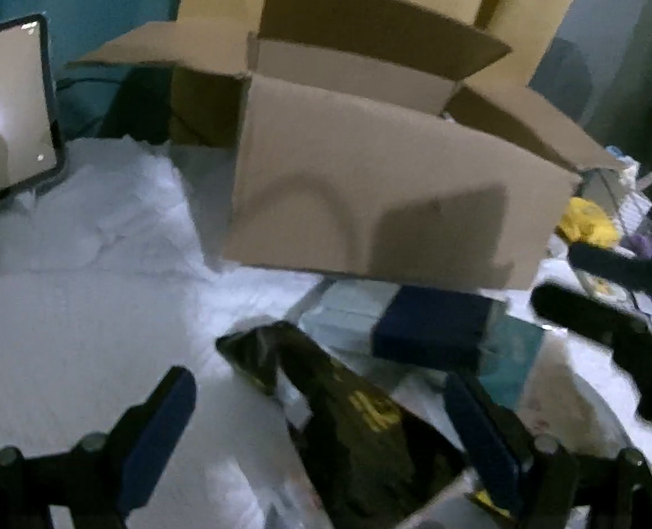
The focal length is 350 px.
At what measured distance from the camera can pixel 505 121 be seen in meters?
0.318

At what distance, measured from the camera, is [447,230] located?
221 millimetres

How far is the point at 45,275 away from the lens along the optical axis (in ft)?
0.583

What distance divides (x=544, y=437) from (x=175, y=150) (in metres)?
0.382

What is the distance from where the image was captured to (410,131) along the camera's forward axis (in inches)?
7.06

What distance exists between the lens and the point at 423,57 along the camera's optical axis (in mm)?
340

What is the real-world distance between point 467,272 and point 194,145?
1.038 feet

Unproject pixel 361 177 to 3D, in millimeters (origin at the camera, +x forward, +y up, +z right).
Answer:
(190, 49, 20)

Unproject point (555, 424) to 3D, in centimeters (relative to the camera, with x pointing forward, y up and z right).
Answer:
(15.6, -9.4, 13.9)

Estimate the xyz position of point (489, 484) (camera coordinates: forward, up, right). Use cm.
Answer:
(7.0, -5.8, 4.4)

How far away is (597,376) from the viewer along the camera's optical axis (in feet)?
0.786

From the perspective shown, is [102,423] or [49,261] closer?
[102,423]

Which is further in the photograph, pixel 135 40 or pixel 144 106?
pixel 144 106

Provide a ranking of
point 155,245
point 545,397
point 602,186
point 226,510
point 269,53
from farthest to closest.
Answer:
1. point 602,186
2. point 269,53
3. point 155,245
4. point 545,397
5. point 226,510

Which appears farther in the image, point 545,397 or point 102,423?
point 545,397

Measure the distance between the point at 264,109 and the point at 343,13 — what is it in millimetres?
209

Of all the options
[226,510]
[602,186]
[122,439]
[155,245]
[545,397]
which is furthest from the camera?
[602,186]

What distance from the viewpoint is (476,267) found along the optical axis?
24.7 centimetres

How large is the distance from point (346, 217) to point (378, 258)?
0.039 meters

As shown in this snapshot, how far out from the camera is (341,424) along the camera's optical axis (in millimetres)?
112

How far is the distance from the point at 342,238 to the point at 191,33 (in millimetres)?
226

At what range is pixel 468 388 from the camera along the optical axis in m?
0.094

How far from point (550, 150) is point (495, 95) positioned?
0.128 m
